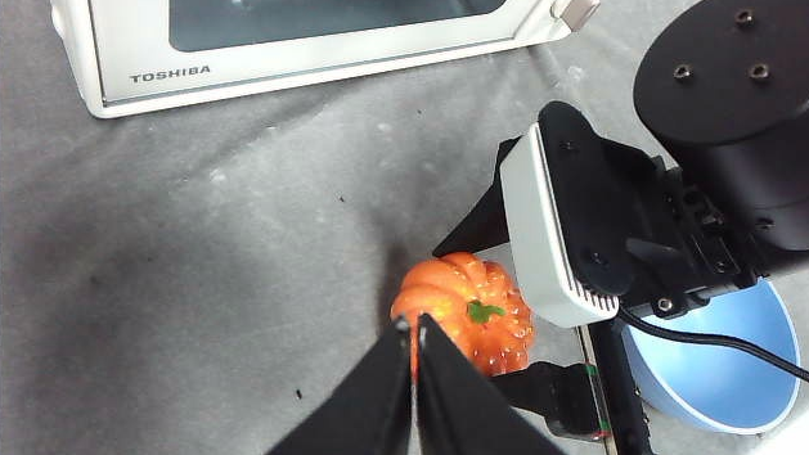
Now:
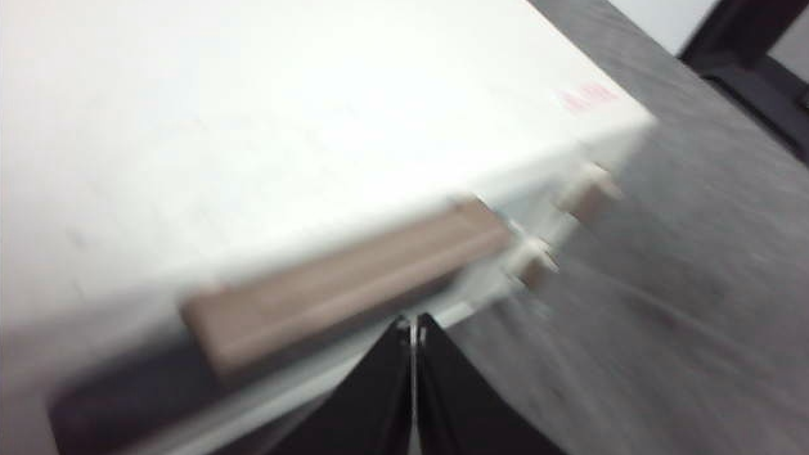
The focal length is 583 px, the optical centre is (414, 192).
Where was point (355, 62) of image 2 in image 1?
out of view
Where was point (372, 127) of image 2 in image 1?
out of view
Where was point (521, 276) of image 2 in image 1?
[563, 14]
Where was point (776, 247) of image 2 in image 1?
out of view
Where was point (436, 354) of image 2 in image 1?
on the gripper
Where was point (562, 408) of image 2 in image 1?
hidden
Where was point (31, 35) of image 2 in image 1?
out of view
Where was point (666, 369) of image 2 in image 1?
hidden
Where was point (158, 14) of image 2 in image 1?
out of view
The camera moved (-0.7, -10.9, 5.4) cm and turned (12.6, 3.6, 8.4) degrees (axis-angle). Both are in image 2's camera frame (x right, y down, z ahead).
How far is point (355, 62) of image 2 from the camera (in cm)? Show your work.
Same point in image 1: out of view, so can't triangulate
Estimated depth ≈ 27.9 cm
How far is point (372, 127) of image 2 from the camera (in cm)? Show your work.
Same point in image 1: out of view, so can't triangulate
Estimated depth ≈ 25.0 cm
